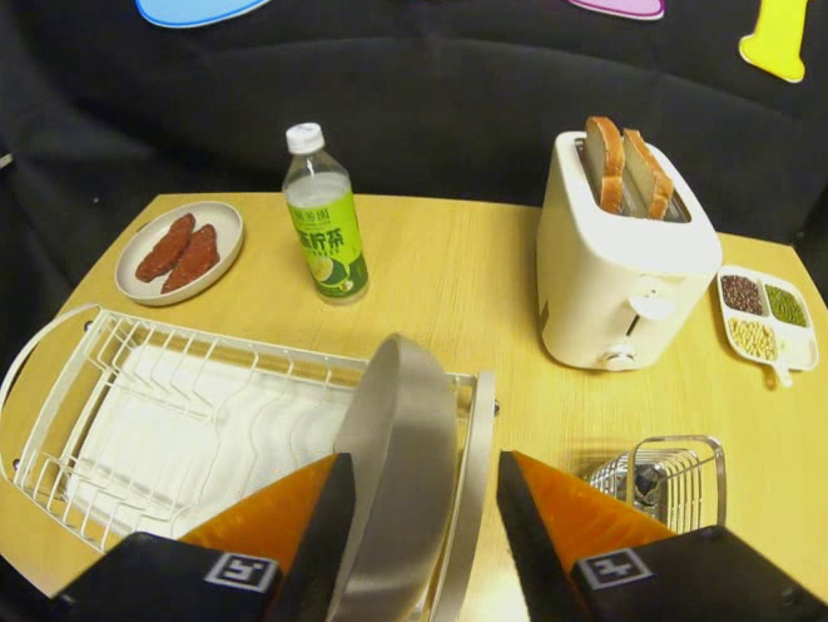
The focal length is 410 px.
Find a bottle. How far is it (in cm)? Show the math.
Location: (323, 215)
Endpoints: (292, 221), (354, 203)
Size in pixels = √((354 − 292)² + (221 − 203)²) = 65 px
Actual size ≈ 5.5 cm
Distance from the camera = focal length × actual size ÷ size in pixels = 410 × 5.5 ÷ 65 = 34.7 cm
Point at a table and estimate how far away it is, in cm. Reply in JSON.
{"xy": [470, 271], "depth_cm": 45.9}
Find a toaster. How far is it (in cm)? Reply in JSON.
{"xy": [620, 265], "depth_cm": 25.3}
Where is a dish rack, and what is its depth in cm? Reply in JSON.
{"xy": [170, 421], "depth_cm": 30.9}
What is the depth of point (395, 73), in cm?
45.2
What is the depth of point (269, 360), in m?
0.363
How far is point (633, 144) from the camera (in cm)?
31.6
